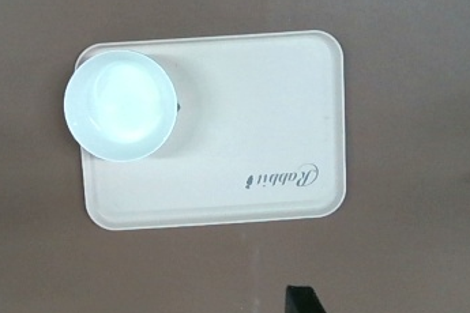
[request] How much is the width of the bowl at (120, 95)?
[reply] 4.7 inches
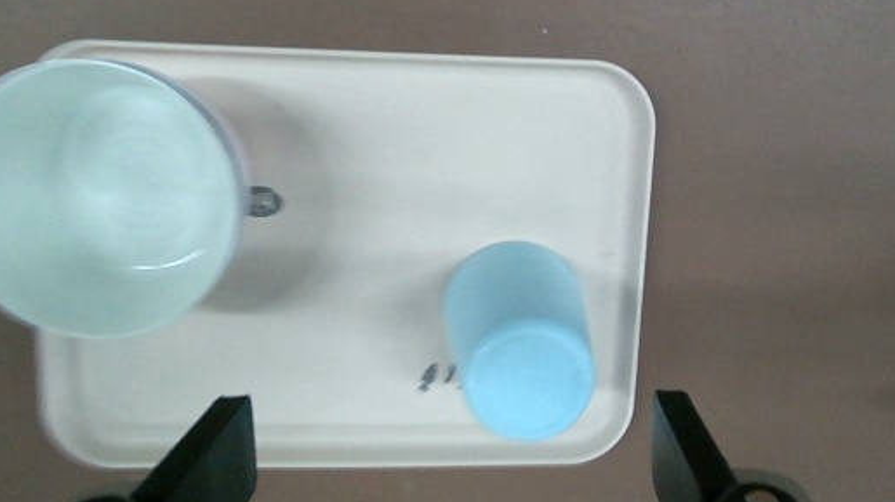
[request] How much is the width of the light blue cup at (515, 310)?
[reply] 2.4 inches
